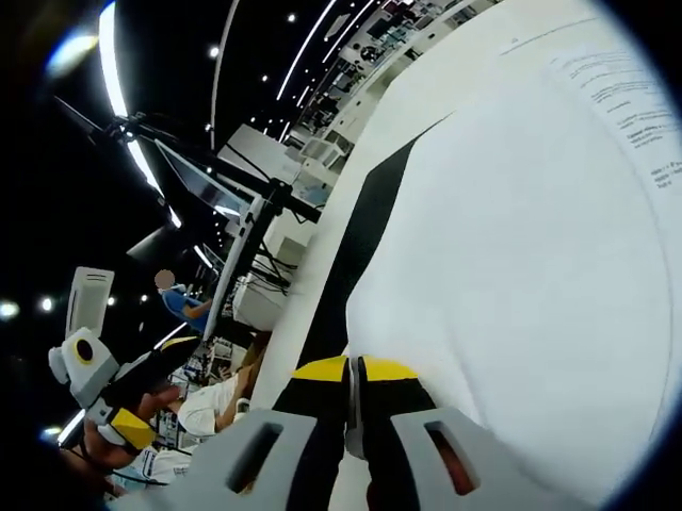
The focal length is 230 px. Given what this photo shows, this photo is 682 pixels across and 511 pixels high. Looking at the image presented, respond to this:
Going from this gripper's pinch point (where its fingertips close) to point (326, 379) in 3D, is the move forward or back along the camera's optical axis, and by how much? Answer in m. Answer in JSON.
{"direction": "back", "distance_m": 0.045}

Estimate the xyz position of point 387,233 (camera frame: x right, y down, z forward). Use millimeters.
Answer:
(34, -24, 198)

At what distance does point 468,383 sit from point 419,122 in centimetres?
31.1

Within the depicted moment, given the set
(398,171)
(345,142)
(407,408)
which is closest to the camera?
(407,408)

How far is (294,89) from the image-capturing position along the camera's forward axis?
4.134 metres

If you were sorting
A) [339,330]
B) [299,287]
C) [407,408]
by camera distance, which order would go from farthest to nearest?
1. [299,287]
2. [339,330]
3. [407,408]

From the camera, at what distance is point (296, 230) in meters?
1.868

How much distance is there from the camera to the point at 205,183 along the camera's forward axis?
327 mm

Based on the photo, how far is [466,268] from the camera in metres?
0.106

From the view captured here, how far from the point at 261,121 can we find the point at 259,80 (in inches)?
49.12

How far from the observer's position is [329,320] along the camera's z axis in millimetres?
219

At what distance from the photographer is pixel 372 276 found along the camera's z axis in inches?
7.32

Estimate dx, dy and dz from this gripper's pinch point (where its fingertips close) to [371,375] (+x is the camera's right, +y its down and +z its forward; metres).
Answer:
(0.006, -0.012, -0.037)

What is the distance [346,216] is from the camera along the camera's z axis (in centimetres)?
32.7

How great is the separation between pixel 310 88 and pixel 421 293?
5828 mm

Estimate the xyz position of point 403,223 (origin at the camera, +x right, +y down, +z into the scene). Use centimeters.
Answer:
(4.5, -3.1, 18.2)

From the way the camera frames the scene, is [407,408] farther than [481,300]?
No

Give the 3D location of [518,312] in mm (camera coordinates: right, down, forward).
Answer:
(68, 21, 70)

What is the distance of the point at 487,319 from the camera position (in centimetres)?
8.2

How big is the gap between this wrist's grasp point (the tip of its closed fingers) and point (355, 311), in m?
0.060

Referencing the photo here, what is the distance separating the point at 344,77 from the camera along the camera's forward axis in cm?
391.4

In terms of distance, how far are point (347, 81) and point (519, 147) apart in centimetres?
558.5

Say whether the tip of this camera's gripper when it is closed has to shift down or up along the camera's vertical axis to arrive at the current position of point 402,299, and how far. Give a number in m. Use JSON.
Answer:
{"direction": "up", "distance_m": 0.037}

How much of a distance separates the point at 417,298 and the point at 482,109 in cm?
18.0

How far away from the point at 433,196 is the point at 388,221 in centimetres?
5.7

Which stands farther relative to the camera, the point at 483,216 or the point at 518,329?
the point at 483,216

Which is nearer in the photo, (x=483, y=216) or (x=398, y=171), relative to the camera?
(x=483, y=216)
